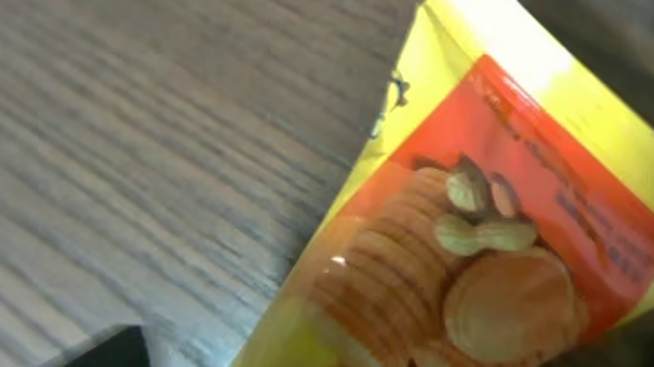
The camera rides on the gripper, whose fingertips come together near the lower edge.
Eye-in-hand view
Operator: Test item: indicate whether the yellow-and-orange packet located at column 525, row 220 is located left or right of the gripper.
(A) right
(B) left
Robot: A
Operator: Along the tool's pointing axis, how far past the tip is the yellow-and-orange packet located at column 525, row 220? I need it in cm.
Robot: 0.6 cm
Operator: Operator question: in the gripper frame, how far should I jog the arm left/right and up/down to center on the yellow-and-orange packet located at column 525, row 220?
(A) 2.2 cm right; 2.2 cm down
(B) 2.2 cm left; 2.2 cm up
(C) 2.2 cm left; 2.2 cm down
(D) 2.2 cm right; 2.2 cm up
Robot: D
